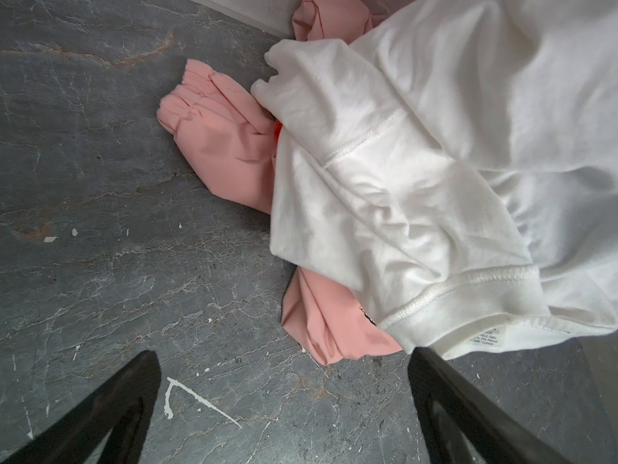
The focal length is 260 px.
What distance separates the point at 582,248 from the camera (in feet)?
0.586

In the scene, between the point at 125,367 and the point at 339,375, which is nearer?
the point at 125,367

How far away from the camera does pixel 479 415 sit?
0.067m

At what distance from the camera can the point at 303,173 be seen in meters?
0.194

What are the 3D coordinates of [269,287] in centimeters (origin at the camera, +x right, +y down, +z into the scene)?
(-3.9, 5.0, 25.1)

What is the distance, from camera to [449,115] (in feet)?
0.551

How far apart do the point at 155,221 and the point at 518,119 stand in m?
0.255

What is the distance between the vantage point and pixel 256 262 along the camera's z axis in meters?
0.250

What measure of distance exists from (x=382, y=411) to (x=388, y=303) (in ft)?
0.540

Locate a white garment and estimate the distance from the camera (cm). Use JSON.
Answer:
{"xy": [437, 161], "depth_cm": 18.2}

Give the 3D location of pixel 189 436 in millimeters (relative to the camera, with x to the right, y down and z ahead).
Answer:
(-89, 140, 188)

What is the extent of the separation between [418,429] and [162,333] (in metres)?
0.287

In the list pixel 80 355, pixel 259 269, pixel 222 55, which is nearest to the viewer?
pixel 80 355

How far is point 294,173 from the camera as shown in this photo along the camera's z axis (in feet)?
0.638

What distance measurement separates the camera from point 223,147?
0.750 feet

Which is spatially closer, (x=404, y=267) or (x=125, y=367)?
(x=125, y=367)

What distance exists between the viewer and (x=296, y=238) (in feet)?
0.656
